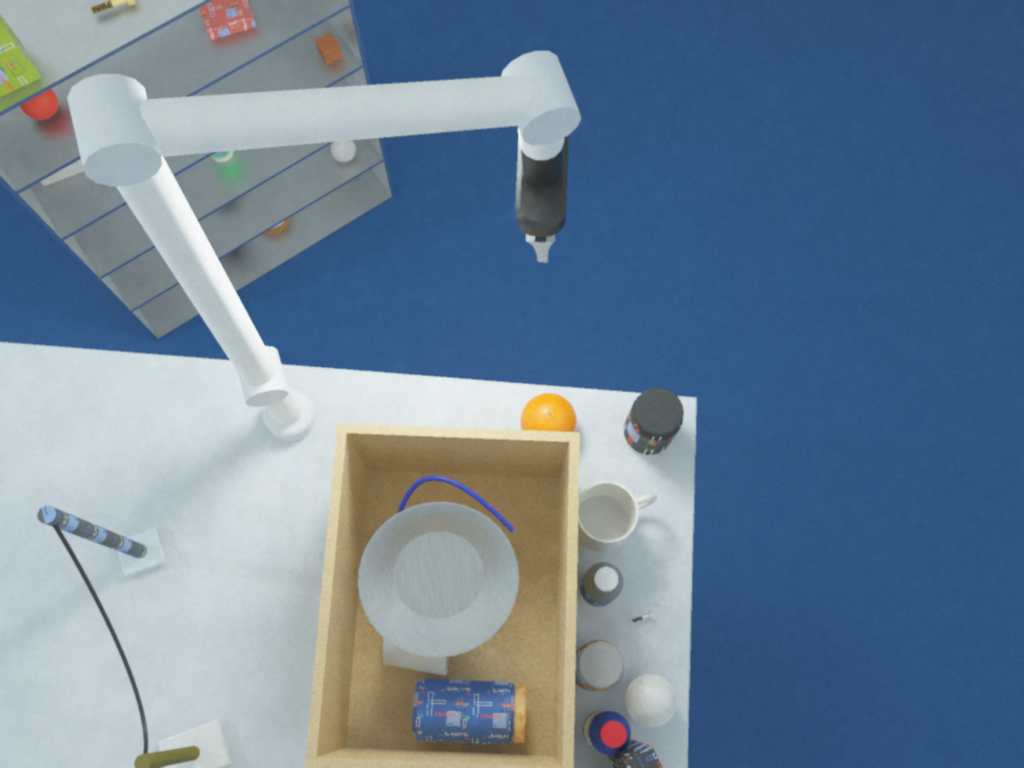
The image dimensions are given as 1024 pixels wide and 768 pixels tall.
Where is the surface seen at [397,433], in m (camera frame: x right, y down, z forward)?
(-0.141, 0.061, 1.220)

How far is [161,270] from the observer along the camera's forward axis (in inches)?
85.67

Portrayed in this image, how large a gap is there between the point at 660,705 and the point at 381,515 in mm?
460

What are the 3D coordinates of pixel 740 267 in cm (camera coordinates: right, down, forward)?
(55.3, -28.2, 239.5)

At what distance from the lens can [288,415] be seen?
137.3 cm

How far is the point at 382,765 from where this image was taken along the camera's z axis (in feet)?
3.625

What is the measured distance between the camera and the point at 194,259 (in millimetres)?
897

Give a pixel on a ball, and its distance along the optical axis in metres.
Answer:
[650, 700], 1.275 metres

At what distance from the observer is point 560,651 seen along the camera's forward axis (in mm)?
1236

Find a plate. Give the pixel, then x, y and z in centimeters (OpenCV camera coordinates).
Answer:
(438, 579), at (-9.2, 24.5, 124.1)

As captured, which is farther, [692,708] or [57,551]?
[692,708]

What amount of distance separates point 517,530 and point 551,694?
0.743 feet

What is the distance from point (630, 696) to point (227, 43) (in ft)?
4.182

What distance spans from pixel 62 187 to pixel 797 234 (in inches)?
64.68

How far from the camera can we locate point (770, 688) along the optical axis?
210.3 cm

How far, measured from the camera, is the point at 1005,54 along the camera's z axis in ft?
8.477

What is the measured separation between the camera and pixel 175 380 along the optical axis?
1.467 metres

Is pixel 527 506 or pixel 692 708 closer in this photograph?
pixel 527 506

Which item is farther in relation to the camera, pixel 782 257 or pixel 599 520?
pixel 782 257
